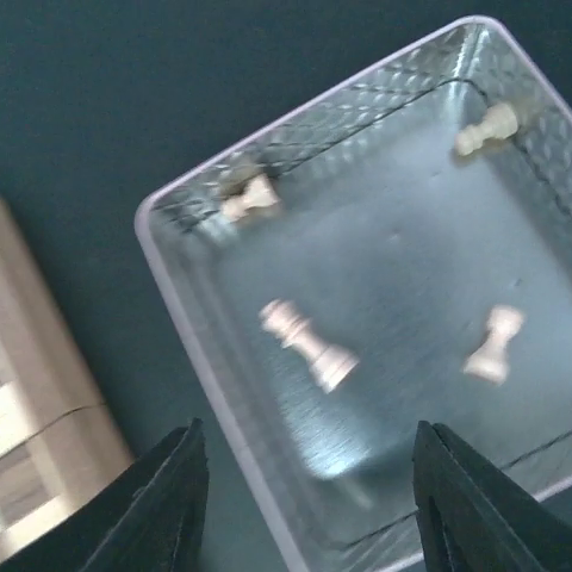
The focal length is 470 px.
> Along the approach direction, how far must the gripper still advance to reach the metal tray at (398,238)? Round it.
about 14 cm
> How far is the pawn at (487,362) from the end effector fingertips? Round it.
about 13 cm
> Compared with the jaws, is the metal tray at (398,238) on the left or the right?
right
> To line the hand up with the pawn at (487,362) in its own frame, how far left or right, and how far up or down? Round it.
right 8 cm, down 4 cm
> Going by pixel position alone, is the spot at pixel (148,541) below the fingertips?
yes
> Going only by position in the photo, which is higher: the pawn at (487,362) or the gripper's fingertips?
the pawn at (487,362)
